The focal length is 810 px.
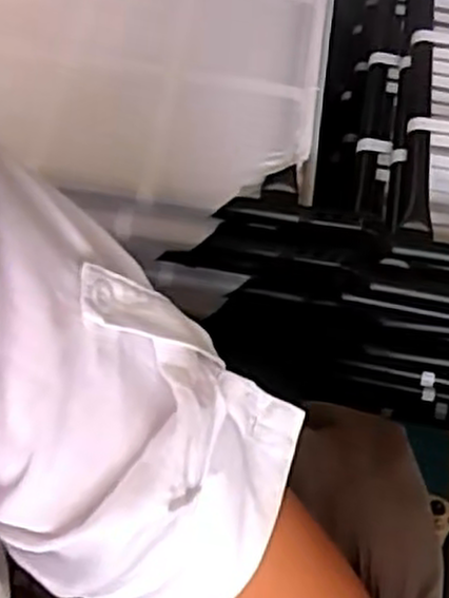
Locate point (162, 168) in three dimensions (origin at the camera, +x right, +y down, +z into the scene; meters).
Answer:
(-0.045, -0.097, 0.591)

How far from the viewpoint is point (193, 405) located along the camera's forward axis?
1.076ft

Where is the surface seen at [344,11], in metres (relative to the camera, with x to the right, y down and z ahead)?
(0.146, -0.352, 0.961)

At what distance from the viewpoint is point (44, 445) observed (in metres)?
0.318

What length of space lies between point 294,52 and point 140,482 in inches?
16.62

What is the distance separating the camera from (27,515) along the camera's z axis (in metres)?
0.336

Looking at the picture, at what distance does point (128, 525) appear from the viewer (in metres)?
0.324

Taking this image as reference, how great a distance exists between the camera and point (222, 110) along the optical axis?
614mm

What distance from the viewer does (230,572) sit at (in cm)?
36.6

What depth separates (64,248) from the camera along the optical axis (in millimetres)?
316

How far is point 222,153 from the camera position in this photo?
23.55 inches

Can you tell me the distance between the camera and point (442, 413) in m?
0.826

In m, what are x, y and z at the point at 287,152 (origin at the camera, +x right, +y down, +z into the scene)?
(0.048, -0.112, 0.606)

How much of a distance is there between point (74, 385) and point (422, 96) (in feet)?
1.605
